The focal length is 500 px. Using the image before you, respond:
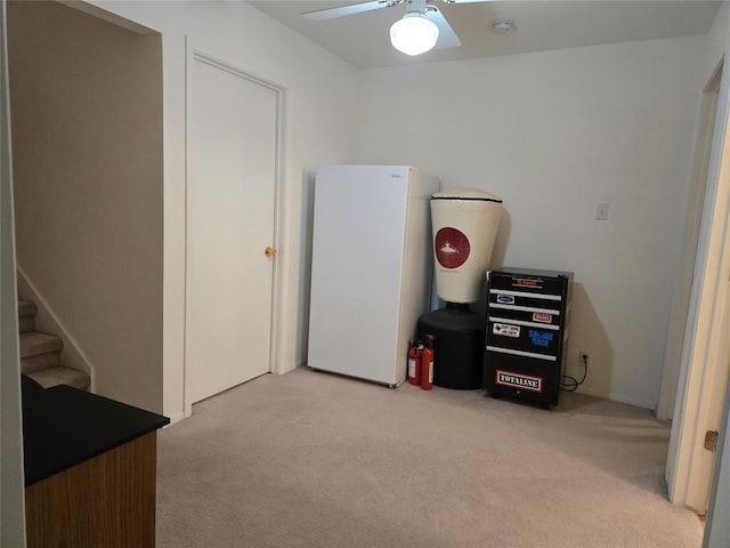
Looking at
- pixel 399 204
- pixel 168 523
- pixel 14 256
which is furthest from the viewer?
pixel 399 204

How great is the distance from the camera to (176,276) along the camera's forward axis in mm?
2672

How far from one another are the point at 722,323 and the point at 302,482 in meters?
1.90

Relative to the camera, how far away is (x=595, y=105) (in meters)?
3.36

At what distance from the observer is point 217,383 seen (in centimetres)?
318

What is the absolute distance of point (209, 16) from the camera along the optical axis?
2.72 m

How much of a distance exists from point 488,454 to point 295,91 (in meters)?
2.60

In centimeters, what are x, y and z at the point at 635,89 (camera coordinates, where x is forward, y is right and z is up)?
(324, 176, 120)

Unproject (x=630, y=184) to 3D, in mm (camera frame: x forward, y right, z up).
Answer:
(3299, 1756, 593)

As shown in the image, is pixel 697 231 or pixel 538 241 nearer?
pixel 697 231

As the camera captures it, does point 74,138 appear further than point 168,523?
Yes

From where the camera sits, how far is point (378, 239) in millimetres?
3412

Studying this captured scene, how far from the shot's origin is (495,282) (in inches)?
128

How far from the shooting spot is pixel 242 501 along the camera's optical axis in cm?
207

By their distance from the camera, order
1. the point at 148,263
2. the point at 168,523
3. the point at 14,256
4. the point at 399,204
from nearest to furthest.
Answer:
the point at 14,256 → the point at 168,523 → the point at 148,263 → the point at 399,204

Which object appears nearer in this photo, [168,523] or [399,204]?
[168,523]

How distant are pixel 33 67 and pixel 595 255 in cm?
377

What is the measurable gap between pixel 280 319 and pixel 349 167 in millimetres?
1185

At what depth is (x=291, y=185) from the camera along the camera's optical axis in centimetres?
351

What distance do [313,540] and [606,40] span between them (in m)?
3.34

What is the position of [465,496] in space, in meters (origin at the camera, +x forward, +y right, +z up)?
(2.18, 0.44, -0.97)

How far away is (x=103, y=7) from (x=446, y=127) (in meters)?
2.45

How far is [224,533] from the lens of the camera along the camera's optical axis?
1871 millimetres
